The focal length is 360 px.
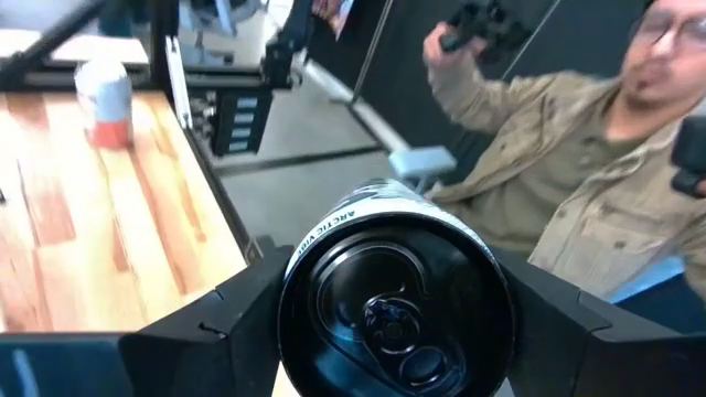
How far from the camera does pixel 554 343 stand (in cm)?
6.9

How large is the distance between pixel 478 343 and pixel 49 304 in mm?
481

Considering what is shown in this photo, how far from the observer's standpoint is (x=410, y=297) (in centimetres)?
8.3

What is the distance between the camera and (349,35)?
2.50 m

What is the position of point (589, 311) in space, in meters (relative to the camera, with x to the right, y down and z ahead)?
(0.043, 0.020, 0.066)

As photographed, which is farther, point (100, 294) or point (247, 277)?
point (100, 294)

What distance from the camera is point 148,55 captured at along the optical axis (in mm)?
693

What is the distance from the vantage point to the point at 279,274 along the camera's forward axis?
8.7 cm

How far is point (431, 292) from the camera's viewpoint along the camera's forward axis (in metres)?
0.08

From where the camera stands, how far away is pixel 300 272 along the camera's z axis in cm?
8.6

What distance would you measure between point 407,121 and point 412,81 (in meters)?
0.26

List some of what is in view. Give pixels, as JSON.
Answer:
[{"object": "tan jacket", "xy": [613, 229]}]

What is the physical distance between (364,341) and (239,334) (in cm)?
3.1

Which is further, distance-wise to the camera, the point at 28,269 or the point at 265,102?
the point at 265,102

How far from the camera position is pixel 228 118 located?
0.81 meters

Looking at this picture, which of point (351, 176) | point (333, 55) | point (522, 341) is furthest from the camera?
point (333, 55)

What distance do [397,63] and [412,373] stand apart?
241.8 centimetres

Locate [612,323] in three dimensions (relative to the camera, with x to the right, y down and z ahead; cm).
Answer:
(4.5, 2.1, 6.1)
